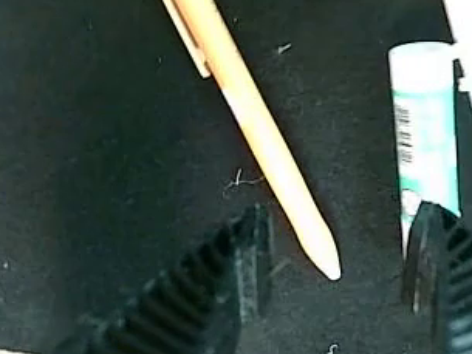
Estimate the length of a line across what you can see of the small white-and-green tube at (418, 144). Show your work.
Physical span: about 2.1 cm
Edge pixels: (396, 146), (455, 142)
Span in pixels = sqrt((455 - 396)^2 + (146 - 142)^2) = 59 px
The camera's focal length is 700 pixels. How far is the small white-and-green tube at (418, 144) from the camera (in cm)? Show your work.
Distance from the camera = focal length * physical span / span in pixels = 700 * 2.1 / 59 = 24.9 cm
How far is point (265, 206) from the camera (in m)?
0.256
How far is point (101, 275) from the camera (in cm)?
25.5
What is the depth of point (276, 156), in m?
0.246
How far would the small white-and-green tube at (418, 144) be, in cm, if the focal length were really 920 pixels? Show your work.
Distance from the camera = focal length * physical span / span in pixels = 920 * 2.1 / 59 = 32.7 cm
